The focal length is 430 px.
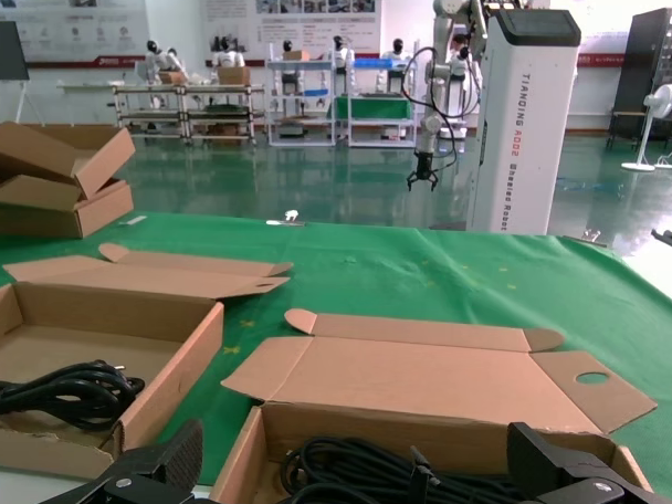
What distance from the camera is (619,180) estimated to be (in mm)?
4102

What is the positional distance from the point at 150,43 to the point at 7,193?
5835mm

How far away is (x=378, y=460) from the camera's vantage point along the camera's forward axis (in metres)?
0.288

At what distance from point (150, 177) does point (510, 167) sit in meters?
3.578

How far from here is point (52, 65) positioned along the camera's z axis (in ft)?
19.056

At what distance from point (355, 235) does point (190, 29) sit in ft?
19.220

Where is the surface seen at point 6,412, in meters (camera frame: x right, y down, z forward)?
(-0.266, 0.130, 0.348)

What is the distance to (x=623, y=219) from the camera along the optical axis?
3073 mm

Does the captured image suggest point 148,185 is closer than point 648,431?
No

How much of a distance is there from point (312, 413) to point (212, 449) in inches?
3.53

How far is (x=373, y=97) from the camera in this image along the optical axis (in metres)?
4.757

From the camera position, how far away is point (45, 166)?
65.9 cm

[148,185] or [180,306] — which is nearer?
[180,306]

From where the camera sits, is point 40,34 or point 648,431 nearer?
point 648,431

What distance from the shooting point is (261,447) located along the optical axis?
0.305 meters

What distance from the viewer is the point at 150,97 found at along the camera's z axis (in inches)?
221.33

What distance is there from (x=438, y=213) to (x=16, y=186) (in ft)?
9.376

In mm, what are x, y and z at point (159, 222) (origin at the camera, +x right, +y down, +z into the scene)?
(-338, -56, 833)

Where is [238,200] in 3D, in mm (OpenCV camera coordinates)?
(-784, -412, 3489)

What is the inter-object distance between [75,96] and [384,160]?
4375mm

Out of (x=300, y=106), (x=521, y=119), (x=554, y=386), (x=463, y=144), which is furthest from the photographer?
(x=300, y=106)

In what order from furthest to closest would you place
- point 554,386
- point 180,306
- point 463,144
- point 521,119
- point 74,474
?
point 463,144
point 521,119
point 180,306
point 554,386
point 74,474

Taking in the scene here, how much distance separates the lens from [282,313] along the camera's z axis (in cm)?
53.4
